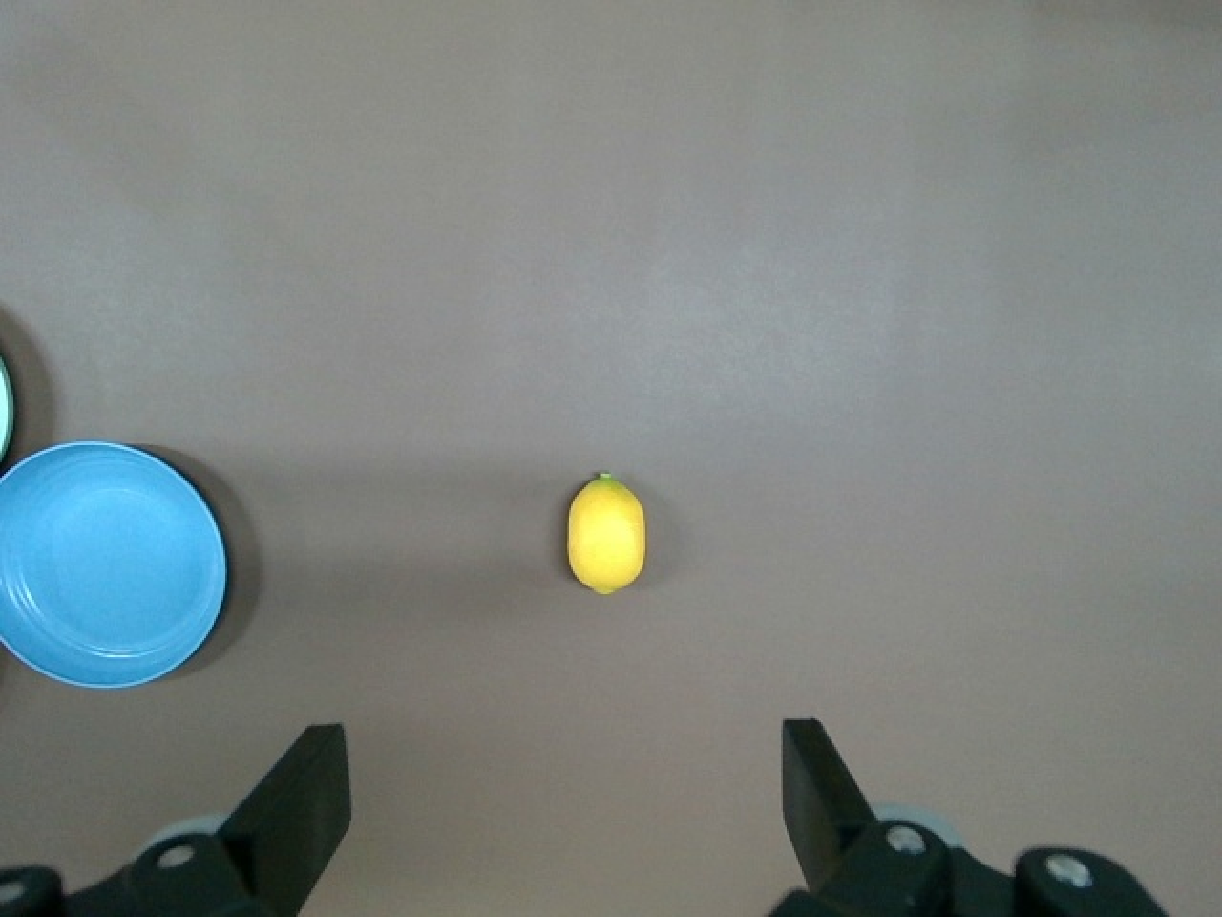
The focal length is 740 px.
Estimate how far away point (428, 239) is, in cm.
58.2
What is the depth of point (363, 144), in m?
0.574
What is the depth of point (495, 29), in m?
0.566
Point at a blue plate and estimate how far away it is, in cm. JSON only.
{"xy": [111, 549], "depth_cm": 59.1}
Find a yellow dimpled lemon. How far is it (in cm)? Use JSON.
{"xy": [604, 514], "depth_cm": 55.0}
